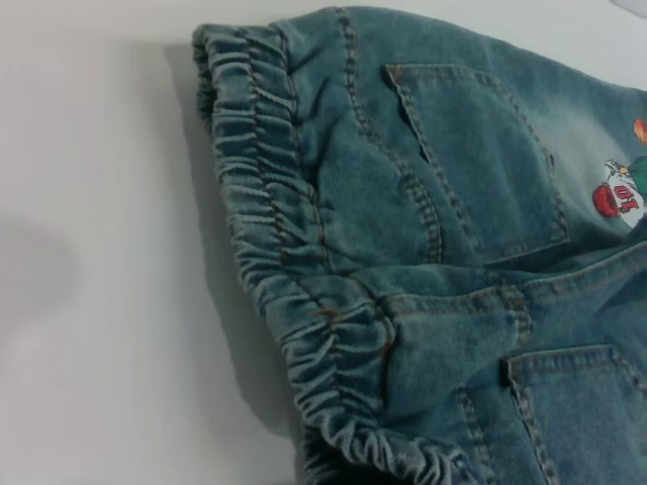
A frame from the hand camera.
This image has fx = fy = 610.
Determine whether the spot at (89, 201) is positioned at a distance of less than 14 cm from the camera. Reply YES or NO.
NO
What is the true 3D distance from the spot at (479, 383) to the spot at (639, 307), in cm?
14.3
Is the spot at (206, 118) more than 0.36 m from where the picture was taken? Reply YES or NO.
NO
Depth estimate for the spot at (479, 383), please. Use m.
0.259
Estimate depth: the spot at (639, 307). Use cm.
34.5
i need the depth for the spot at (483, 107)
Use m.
0.365
